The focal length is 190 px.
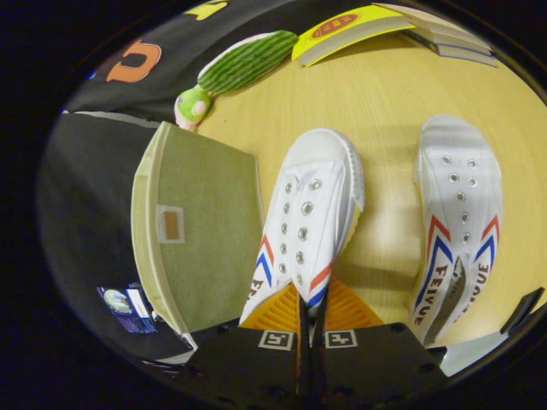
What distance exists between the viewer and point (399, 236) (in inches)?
6.31

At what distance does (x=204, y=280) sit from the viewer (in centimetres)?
18.1

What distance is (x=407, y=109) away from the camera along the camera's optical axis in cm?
16.6

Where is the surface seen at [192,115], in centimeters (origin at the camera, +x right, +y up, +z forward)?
(-27.1, 31.9, 49.1)

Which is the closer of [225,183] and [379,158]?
[379,158]

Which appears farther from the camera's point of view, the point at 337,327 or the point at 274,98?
the point at 274,98

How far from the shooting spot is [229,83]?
366 mm

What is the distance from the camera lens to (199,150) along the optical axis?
0.221 m

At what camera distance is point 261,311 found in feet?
0.303

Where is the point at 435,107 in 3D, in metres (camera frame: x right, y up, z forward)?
(0.196, 0.153, 0.138)

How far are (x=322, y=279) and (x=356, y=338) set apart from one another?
5.3 cm

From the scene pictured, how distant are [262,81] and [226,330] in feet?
1.761

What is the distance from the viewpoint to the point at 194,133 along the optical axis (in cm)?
21.9

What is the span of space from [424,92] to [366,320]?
30.8 centimetres

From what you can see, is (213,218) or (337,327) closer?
(337,327)

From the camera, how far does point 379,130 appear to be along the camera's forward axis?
0.622 ft

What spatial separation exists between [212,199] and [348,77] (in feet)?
1.016

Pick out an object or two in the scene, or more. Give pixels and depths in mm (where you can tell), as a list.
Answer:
- wooden table (392, 108): 180 mm
- white canvas shoe (312, 210)
- yellow book (349, 29)
- watermelon-striped plush (248, 61)
- olive-green fabric storage box (198, 228): 197 mm
- small printed packet (127, 307)
